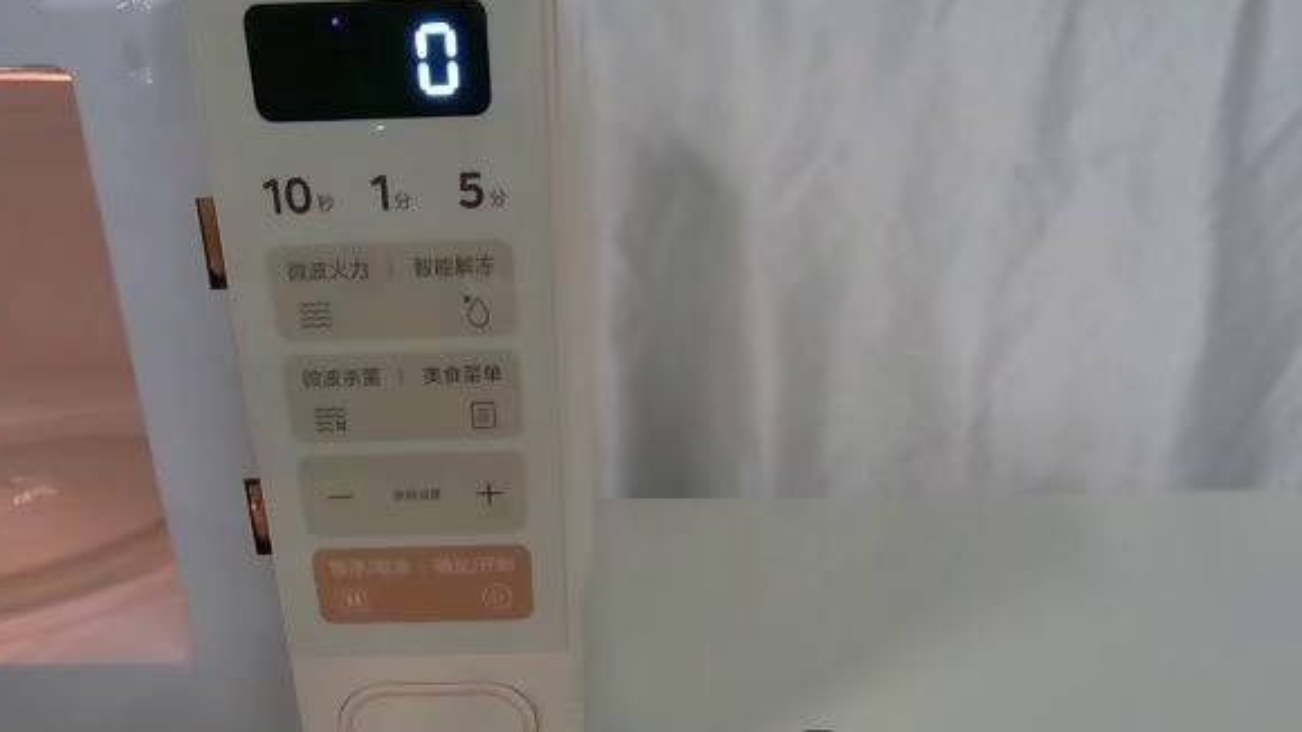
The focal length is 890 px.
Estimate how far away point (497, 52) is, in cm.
19.2
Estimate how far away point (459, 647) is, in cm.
24.8
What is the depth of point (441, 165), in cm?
20.0
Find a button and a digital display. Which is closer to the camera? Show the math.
Button: pixel (486, 721), depth ~ 25.8 cm
Digital display: pixel (391, 57), depth ~ 19.2 cm
Compare the depths: 19.2 < 25.8
Closer: digital display
